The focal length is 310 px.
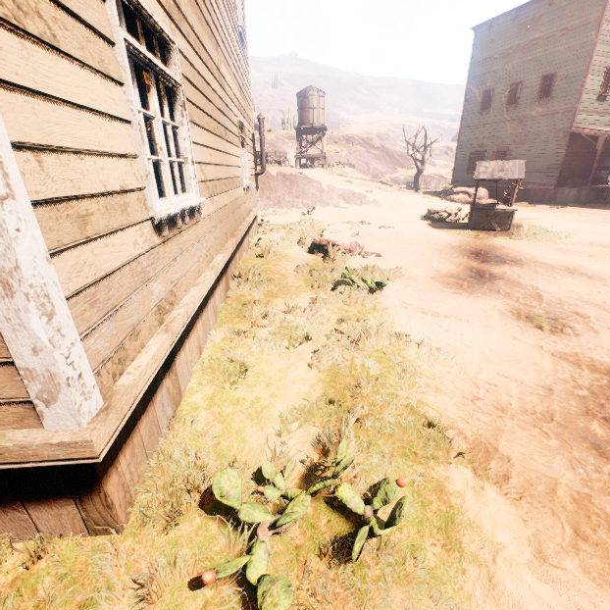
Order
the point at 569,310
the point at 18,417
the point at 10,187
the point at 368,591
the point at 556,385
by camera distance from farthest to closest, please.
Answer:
the point at 569,310 → the point at 556,385 → the point at 368,591 → the point at 18,417 → the point at 10,187

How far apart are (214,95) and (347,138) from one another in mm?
50976

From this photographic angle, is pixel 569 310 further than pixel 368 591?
Yes

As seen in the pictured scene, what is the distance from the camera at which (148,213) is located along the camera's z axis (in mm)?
2387

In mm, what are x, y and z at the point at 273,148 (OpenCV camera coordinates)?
(-4126, -20312, 40905)

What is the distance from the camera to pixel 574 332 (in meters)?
4.42

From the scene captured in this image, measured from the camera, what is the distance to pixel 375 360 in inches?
151

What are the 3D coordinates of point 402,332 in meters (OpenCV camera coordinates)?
(1.35, 0.39, 4.34)

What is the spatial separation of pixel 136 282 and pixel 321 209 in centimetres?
1625

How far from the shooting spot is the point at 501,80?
68.8 feet

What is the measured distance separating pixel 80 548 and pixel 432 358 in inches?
144

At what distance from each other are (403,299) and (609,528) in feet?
13.0

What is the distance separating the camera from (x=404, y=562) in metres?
1.82

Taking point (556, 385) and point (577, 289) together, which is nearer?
point (556, 385)

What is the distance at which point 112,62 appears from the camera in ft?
6.49

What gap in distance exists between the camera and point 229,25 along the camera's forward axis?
6956 mm

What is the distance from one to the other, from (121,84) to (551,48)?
2605 cm

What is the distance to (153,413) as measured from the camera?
2583mm

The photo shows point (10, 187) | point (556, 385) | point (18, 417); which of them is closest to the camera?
point (10, 187)

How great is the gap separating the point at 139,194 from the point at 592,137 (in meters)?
26.7

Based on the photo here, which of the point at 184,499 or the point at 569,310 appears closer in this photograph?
the point at 184,499

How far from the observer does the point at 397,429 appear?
8.88ft

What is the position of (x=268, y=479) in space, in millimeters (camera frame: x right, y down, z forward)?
(-281, 1334, 2398)
